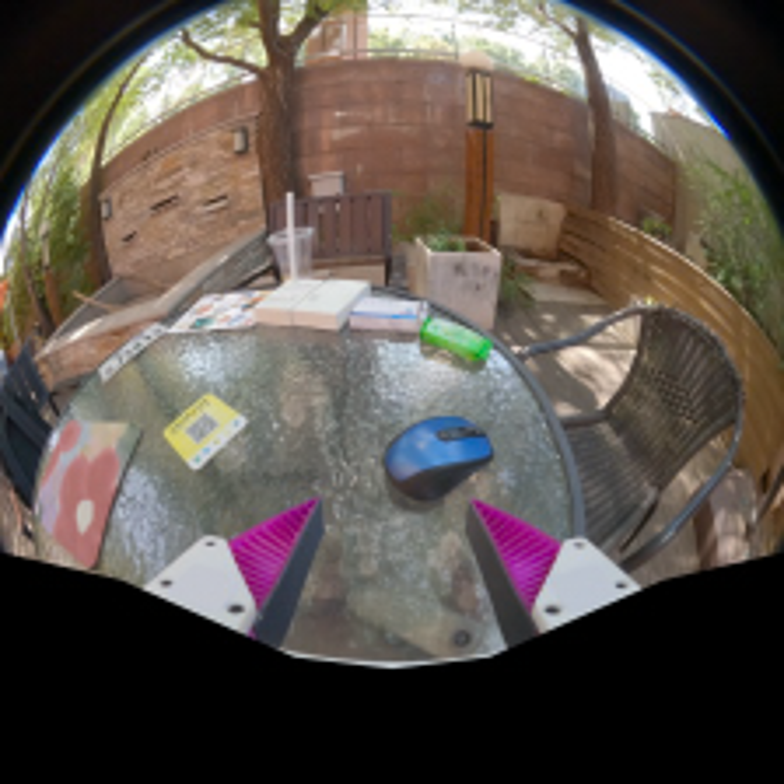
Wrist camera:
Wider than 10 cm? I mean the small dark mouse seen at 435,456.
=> no
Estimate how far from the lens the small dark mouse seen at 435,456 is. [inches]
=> 9
